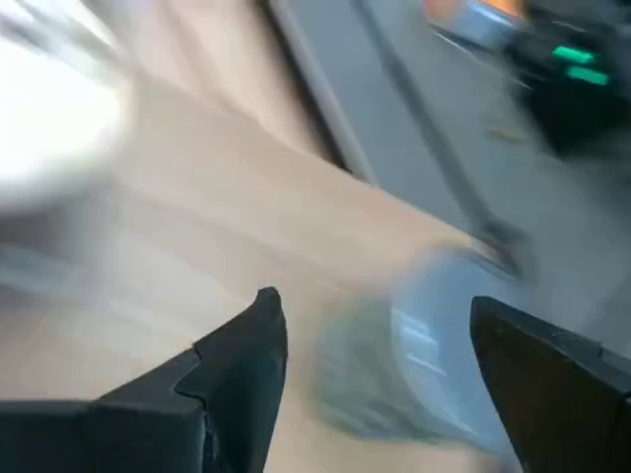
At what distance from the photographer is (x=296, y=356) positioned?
0.240 metres

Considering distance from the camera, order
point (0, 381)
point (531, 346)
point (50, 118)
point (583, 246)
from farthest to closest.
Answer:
1. point (583, 246)
2. point (50, 118)
3. point (0, 381)
4. point (531, 346)

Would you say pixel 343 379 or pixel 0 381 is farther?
pixel 343 379

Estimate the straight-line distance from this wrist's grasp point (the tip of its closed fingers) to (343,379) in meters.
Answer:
0.151

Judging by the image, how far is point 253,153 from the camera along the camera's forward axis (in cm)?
28.0

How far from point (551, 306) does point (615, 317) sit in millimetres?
519

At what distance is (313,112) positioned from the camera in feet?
1.678

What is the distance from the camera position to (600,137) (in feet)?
7.846

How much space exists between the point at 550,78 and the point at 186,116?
2.709 m

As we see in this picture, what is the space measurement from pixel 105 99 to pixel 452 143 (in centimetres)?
203.8

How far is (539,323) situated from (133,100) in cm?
24.8

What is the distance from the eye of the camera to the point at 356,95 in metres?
1.887

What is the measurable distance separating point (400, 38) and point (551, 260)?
1.392 metres

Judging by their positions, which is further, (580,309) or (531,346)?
(580,309)

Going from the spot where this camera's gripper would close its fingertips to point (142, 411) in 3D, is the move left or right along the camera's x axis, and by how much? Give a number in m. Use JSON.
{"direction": "left", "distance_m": 0.037}

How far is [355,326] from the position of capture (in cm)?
26.3

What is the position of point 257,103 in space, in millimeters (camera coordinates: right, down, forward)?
(-65, -150, 485)

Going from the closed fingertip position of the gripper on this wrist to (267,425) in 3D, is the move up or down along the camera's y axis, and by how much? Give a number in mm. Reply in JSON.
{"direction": "down", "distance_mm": 19}

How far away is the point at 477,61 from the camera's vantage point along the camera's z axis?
247.8 cm

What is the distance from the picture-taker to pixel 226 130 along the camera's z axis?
0.908 feet

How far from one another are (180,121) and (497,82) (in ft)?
8.752

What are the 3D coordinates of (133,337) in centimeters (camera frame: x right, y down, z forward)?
(-8.6, 4.8, 20.9)

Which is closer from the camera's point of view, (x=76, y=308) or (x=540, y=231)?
(x=76, y=308)

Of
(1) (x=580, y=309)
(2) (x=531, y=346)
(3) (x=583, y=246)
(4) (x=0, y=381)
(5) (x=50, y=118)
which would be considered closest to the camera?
(2) (x=531, y=346)

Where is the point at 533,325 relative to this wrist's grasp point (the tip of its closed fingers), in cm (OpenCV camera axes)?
(2.5, -0.1, -2.6)

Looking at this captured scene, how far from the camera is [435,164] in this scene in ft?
6.424

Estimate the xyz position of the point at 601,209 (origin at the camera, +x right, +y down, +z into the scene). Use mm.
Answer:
(1734, -164, 2446)
